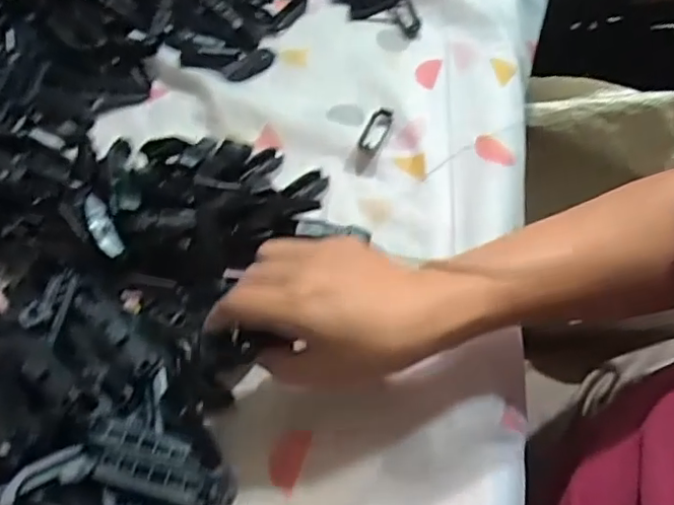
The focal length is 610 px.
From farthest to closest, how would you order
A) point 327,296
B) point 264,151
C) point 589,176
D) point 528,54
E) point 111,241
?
point 589,176, point 528,54, point 264,151, point 111,241, point 327,296

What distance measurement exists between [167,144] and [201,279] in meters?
0.125

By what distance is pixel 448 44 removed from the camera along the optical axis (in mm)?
546

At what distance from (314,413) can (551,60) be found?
0.761m

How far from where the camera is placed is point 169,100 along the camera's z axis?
21.22 inches

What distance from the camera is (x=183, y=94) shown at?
0.537 meters

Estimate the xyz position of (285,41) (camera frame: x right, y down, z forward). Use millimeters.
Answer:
(-47, -198, 564)

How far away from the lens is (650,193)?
0.353 meters

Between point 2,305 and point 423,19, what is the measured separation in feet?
1.364

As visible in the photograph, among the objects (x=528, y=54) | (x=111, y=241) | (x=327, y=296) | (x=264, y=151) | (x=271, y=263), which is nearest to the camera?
(x=327, y=296)

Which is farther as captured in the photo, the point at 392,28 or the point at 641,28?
the point at 641,28

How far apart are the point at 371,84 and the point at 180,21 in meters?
0.191

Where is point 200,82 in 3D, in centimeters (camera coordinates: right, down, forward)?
(-11.9, -14.9, 53.5)

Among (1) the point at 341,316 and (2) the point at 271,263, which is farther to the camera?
(2) the point at 271,263

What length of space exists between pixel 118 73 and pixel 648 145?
1.707 feet

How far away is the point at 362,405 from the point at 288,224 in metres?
0.139

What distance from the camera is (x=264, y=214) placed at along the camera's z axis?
445 mm

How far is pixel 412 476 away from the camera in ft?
1.180

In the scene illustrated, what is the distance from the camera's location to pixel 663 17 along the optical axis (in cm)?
90.9

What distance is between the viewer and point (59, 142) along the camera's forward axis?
20.93 inches

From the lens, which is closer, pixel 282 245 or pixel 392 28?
pixel 282 245

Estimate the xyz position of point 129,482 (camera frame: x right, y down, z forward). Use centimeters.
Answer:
(-11.1, 12.3, 34.8)

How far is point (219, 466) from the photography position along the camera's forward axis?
1.259ft
